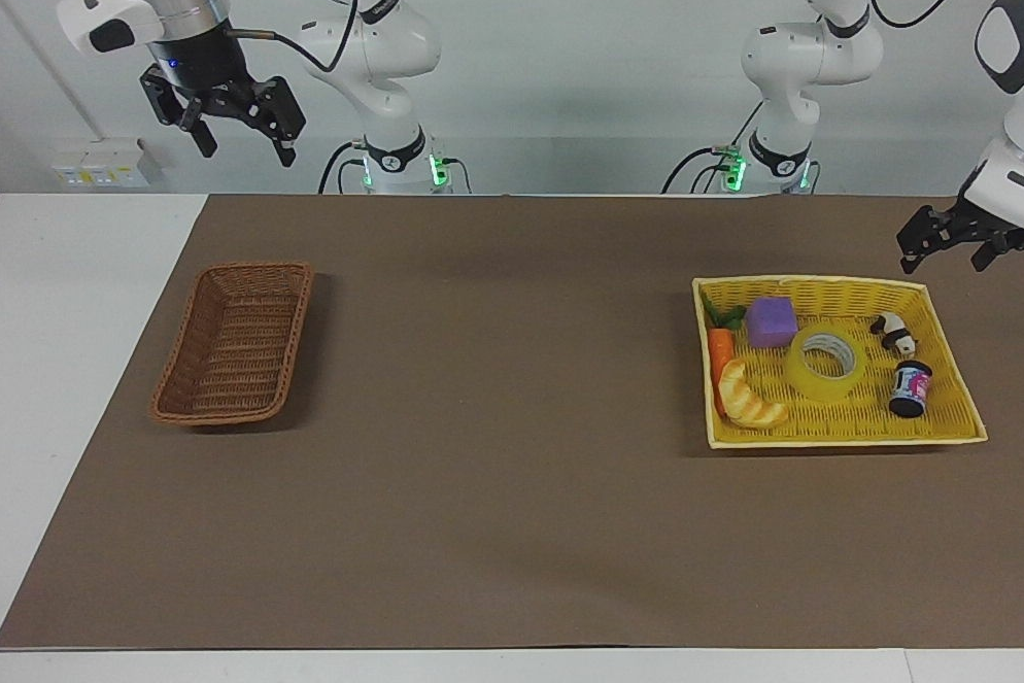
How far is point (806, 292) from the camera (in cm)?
106.3
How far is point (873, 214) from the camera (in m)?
1.218
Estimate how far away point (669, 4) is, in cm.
158.7
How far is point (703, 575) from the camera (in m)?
0.831
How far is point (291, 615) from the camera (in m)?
0.797
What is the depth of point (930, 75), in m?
1.763
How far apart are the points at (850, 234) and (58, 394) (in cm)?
135.6
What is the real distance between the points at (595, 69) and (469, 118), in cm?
39.9
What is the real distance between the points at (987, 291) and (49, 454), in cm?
152.4
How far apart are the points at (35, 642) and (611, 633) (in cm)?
70.5
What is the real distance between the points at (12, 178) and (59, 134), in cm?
30.5
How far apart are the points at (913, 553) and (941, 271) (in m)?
0.532
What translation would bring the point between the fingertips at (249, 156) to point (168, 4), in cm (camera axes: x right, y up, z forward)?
2.7, 8.0, -18.3
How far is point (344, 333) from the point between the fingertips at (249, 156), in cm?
40.4
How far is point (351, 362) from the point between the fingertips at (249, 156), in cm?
40.4
